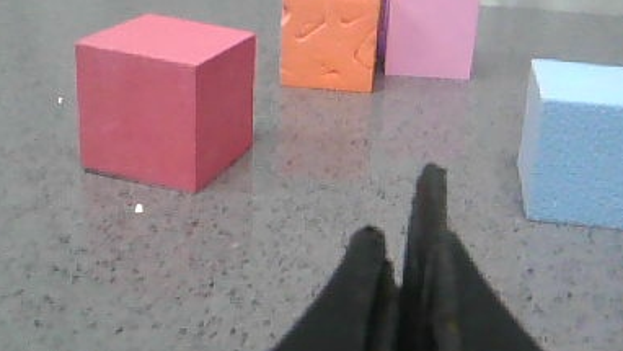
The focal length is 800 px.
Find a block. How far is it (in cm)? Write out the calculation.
Pixel: (163, 84)
Opposite edges: (78, 99), (251, 105)
Apparent span = √((251 − 78)² + (105 − 99)²) = 173 px
True span ≈ 7.9 cm
Depth = focal length × true span / apparent span = 800 × 7.9 / 173 = 36.5 cm
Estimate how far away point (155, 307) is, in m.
0.283
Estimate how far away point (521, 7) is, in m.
0.787
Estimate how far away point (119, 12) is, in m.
0.651
